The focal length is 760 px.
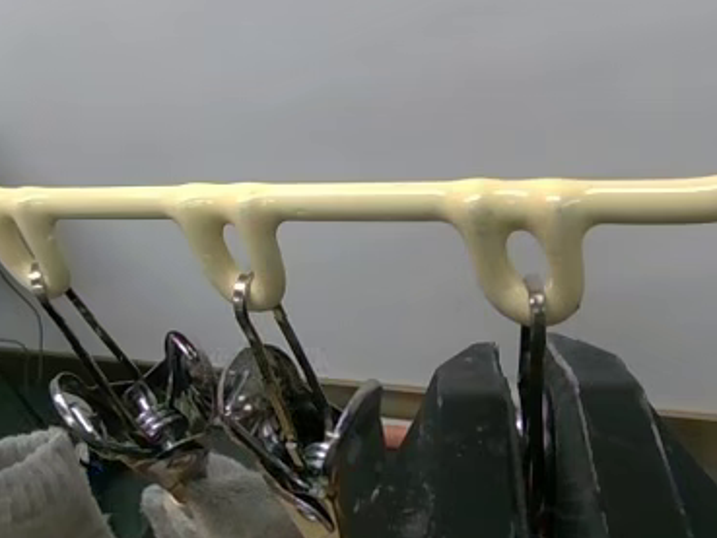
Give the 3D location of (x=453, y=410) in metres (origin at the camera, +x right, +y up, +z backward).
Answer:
(0.010, -0.014, -0.076)

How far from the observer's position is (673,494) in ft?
0.209

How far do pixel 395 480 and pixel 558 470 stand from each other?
1.8 cm

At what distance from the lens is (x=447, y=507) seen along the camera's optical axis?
0.064 meters

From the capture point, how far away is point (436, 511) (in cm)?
6.4

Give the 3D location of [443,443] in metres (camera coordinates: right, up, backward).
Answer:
(0.008, -0.016, -0.071)

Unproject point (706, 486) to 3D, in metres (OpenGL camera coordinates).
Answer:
(0.031, -0.020, -0.065)

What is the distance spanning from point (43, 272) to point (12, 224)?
1.1cm

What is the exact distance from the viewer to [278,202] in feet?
0.391

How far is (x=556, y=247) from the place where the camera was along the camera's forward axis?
98 mm

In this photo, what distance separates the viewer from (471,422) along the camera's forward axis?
73 millimetres

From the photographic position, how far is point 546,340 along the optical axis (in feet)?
0.293

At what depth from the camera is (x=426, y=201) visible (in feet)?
0.338

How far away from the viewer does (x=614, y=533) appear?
0.061 meters
